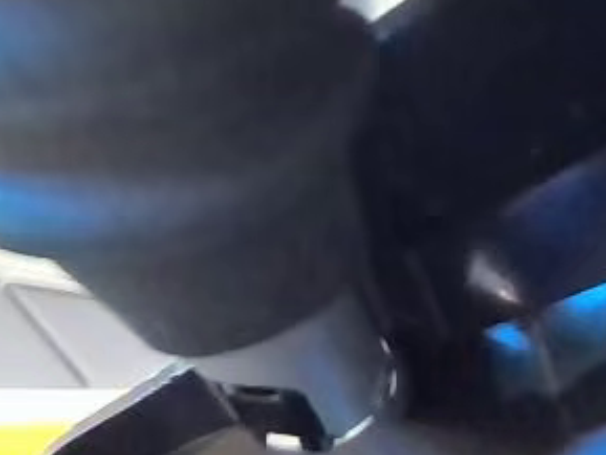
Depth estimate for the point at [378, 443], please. Maybe 101 millimetres.
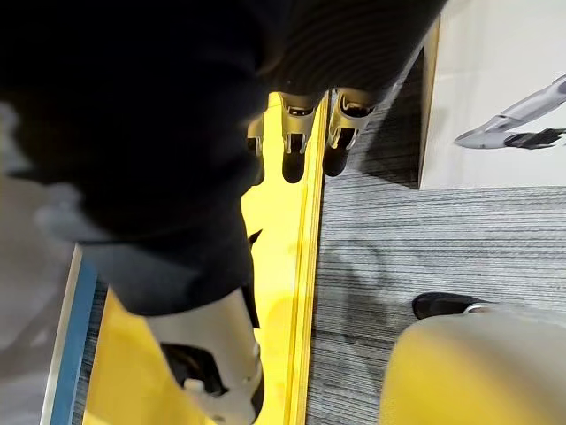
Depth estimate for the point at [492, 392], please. Maybe 130 millimetres.
